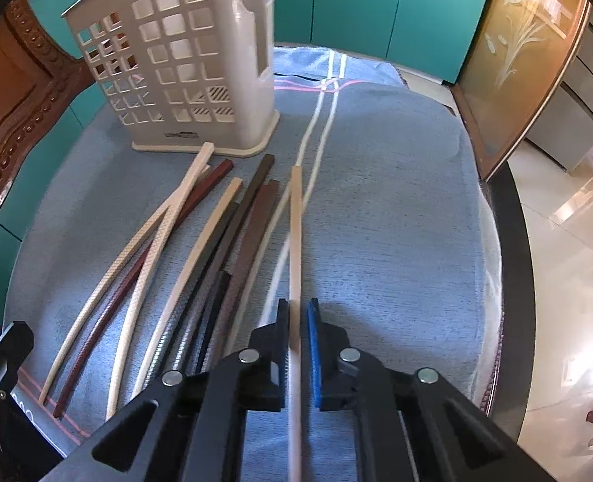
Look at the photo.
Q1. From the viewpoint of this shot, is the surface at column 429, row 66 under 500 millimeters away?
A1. No.

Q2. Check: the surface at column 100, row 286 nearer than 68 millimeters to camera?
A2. No.

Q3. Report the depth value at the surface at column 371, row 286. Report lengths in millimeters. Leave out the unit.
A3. 136

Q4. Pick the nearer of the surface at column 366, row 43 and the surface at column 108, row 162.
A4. surface at column 108, row 162

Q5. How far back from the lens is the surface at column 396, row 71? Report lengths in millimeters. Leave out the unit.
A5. 227

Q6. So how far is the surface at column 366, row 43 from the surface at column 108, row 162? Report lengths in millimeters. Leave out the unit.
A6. 1462

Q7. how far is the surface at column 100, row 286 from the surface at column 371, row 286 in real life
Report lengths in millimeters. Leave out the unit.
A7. 180

